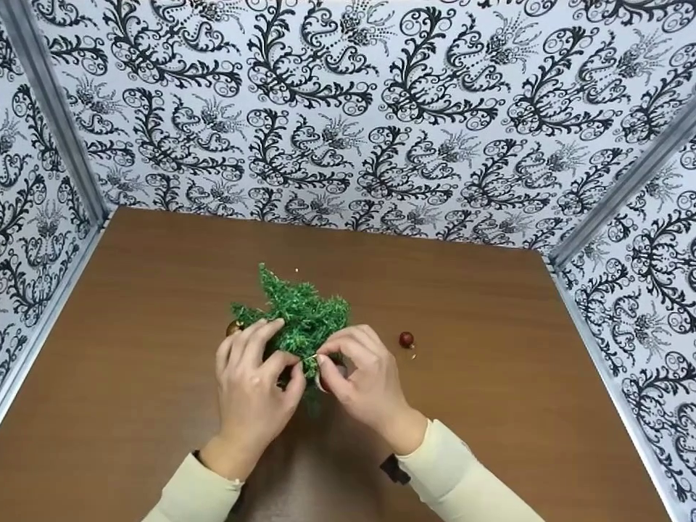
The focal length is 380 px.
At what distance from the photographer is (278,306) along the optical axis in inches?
19.05

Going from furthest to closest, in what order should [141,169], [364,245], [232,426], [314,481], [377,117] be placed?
[364,245] > [141,169] > [377,117] > [314,481] > [232,426]

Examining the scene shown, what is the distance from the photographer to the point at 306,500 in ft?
1.917

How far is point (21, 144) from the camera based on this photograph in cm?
62.3

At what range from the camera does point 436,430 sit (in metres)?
0.468

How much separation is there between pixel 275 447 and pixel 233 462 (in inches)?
8.92

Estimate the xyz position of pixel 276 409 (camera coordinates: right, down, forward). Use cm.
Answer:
(-8.1, 16.7, 42.5)

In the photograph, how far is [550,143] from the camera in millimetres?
801

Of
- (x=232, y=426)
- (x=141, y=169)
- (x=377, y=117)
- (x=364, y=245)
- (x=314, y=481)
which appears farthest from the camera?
(x=364, y=245)

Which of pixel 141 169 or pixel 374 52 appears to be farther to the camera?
pixel 141 169

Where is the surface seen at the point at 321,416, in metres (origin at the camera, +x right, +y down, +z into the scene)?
(-0.046, 0.265, 0.646)

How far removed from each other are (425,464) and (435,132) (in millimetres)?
579

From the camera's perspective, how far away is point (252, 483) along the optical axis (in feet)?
1.897

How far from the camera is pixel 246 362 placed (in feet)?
1.403

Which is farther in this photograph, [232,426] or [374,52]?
[374,52]

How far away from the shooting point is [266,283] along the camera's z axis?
1.566 feet

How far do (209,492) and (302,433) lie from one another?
257mm

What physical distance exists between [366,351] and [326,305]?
0.360 feet

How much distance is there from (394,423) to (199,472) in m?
0.222

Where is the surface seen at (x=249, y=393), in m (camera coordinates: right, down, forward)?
(-0.109, 0.147, 0.413)

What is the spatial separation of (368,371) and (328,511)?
0.293 metres

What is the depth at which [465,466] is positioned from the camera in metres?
0.448
